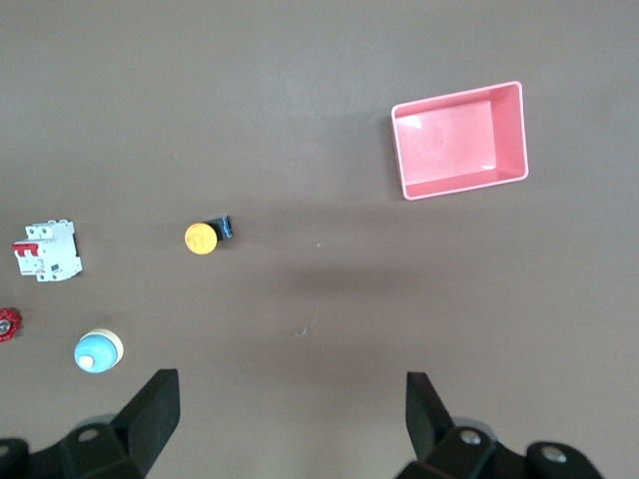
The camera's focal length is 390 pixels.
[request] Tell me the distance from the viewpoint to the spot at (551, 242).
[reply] ~52.9cm
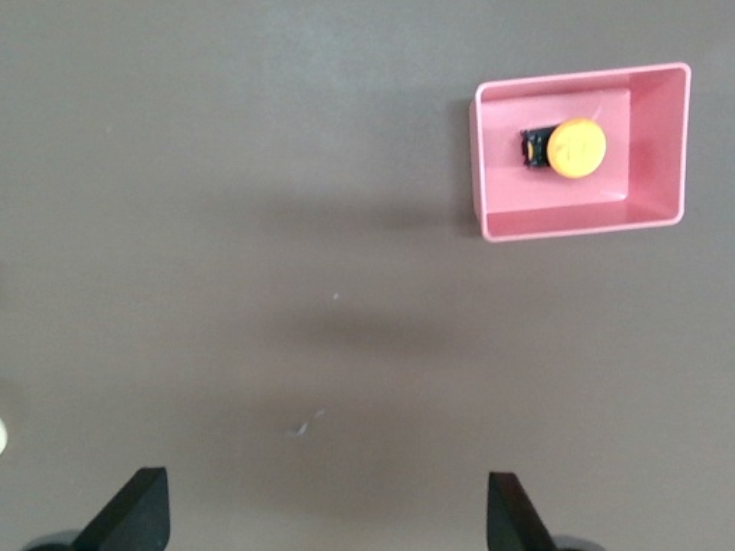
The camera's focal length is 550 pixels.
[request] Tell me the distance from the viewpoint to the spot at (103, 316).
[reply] ~48.0cm
